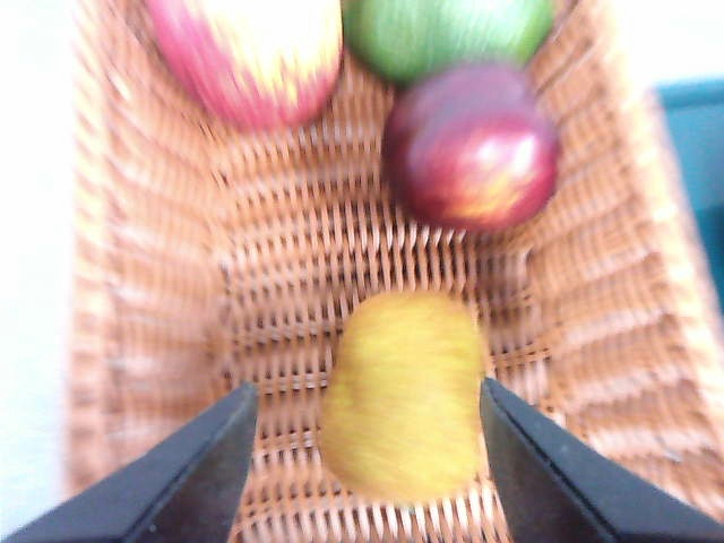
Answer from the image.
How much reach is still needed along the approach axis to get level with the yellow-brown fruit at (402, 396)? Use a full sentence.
For the fingertips to be even with the yellow-brown fruit at (402, 396), the arm must advance 33 mm.

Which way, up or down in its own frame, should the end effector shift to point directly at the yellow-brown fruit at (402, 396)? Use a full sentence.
In the end effector's frame, the vertical direction toward the yellow-brown fruit at (402, 396) is down.

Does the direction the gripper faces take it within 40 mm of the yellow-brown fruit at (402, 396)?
Yes

